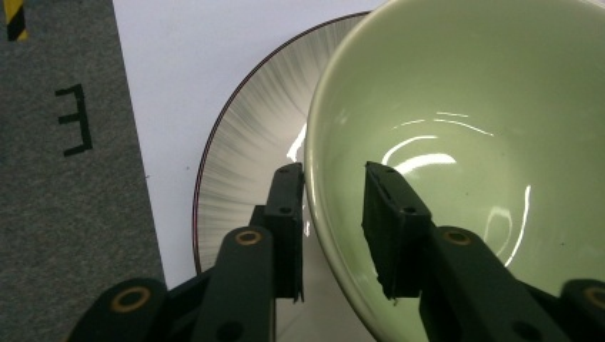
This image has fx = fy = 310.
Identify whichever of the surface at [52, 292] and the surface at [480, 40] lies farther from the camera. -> The surface at [52, 292]
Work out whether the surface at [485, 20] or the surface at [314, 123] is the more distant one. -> The surface at [485, 20]
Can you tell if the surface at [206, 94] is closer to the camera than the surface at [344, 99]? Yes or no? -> No
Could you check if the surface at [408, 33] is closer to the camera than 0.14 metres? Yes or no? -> Yes
